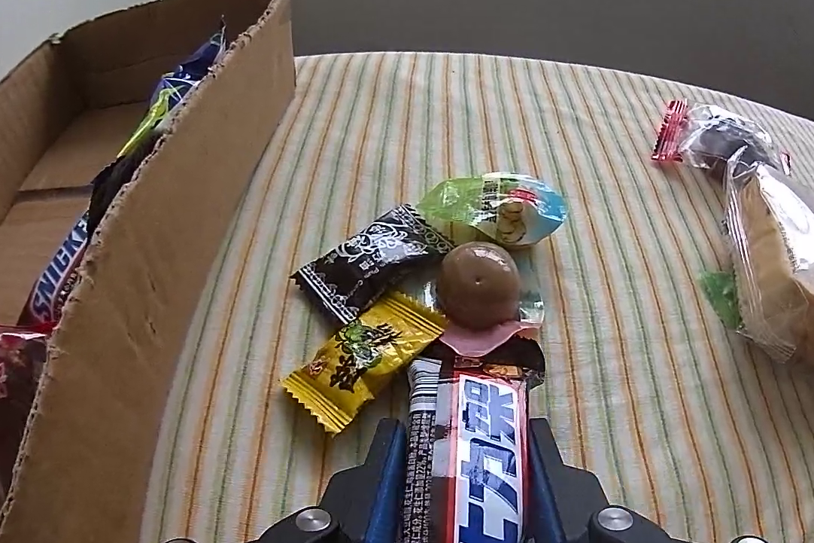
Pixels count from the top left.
**If the image were rotated by two quarter turns, would the wrapped candy seen at x=721, y=144 sit on the left or right? Answer in JSON.**
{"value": "left"}

**To narrow the gap between the green-blue packet seen at x=494, y=208 and the wrapped candy seen at x=721, y=144 by nudging only the wrapped candy seen at x=721, y=144, which side of the wrapped candy seen at x=721, y=144 do you touch, left or right, in the camera's view? Answer in JSON.**
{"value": "right"}

**If a laser pointer held at the green-blue packet seen at x=494, y=208 put its dot on the yellow packet seen at x=364, y=358, in which direction across the image was it shining, right or left? Answer in JSON.**
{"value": "left"}

